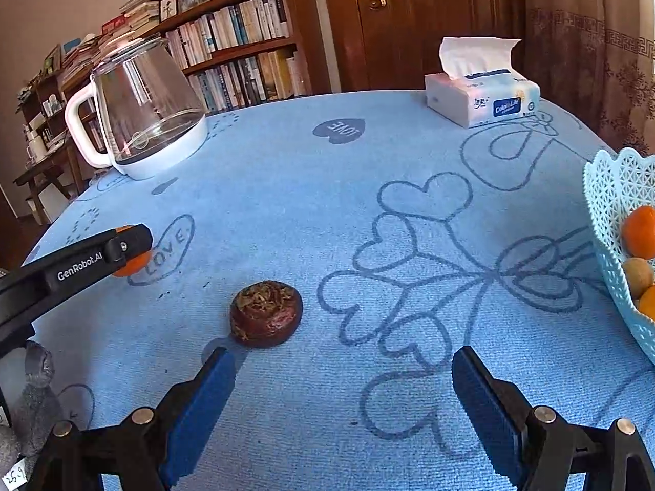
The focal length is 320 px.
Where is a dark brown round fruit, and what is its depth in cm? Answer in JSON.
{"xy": [266, 314], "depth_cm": 15.8}
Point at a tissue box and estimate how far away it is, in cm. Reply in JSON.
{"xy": [490, 97], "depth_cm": 29.0}
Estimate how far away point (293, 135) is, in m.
0.35
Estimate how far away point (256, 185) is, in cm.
28.2
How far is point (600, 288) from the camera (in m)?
0.15
